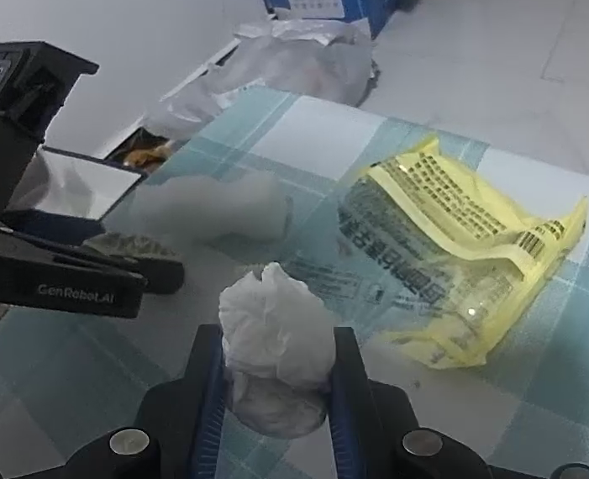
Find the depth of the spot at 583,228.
Approximately 21.5 cm
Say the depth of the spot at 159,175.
Approximately 36.0 cm
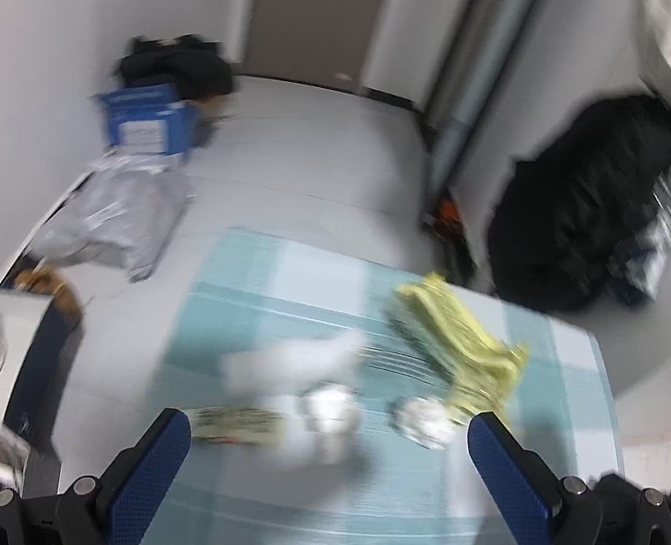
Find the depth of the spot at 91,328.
Approximately 60.5 cm
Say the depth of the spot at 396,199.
Approximately 122.2 cm
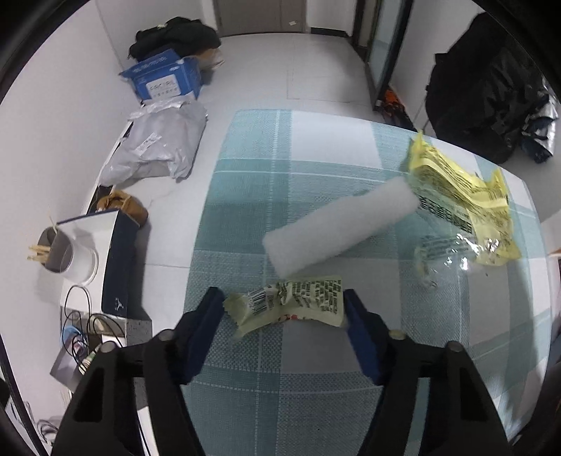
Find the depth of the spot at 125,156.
Approximately 54.7 cm
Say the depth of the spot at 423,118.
Approximately 58.9 cm
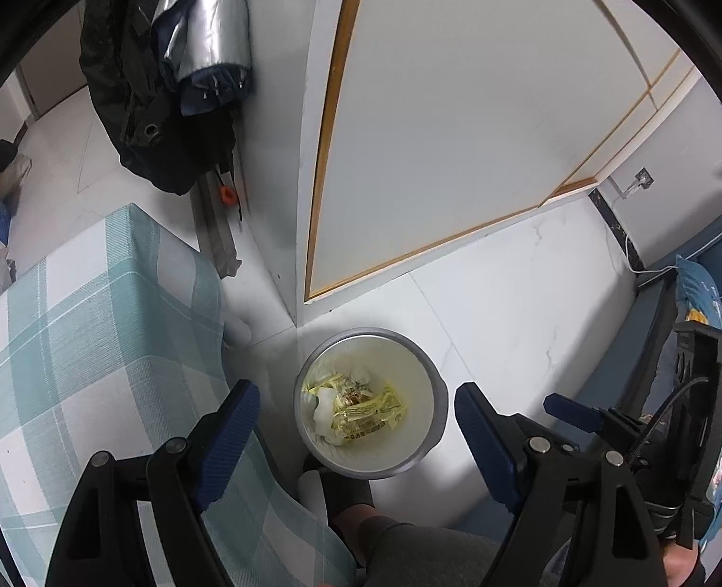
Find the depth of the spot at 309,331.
Approximately 58.8 cm
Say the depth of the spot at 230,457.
Approximately 7.4 cm
